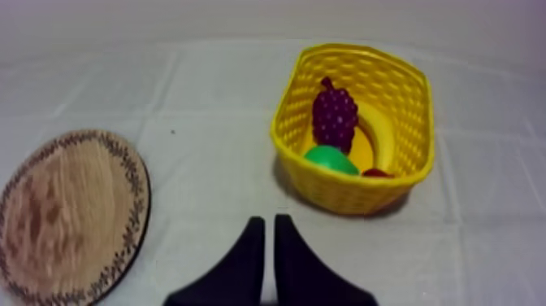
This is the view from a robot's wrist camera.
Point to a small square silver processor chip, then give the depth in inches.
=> I can't spot any small square silver processor chip.
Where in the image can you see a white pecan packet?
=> I don't see a white pecan packet.
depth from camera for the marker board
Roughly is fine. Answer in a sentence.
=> I'd need a view that shows the marker board, and this one doesn't.
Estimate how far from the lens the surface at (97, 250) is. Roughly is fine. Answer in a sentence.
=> The camera sees the surface at (97, 250) at a depth of 13 inches.
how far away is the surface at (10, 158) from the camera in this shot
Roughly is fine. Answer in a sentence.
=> The camera depth at the surface at (10, 158) is 17 inches.
